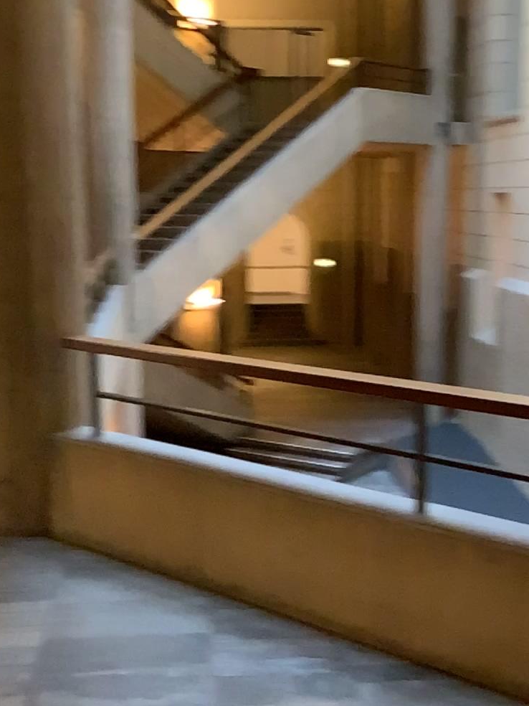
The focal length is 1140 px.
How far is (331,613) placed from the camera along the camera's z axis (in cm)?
403

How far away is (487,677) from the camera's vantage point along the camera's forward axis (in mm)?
3615

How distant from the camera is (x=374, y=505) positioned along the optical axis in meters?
3.87

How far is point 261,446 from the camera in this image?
461 cm

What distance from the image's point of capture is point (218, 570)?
4.41m

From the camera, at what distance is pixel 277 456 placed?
4.50m
